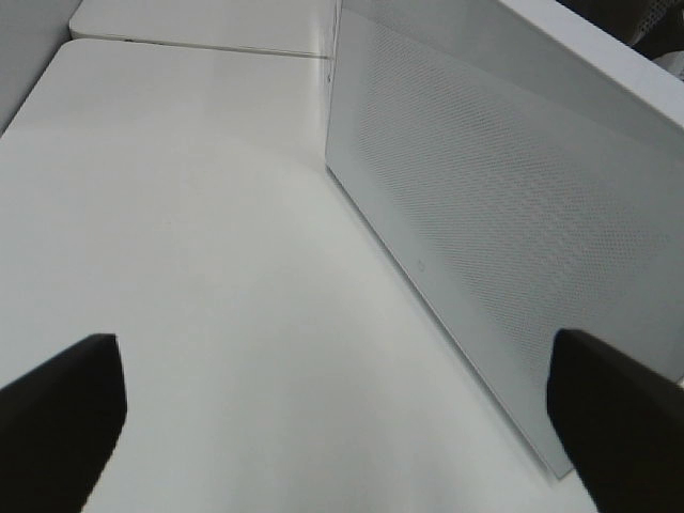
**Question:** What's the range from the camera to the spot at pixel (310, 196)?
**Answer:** It's about 0.505 m away.

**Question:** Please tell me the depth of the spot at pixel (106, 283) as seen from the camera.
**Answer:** Maybe 0.421 m.

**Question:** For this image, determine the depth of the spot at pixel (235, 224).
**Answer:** That's 0.473 m.

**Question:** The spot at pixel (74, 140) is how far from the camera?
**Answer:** I'd estimate 0.534 m.

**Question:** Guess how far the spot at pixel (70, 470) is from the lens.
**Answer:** It's about 0.098 m away.

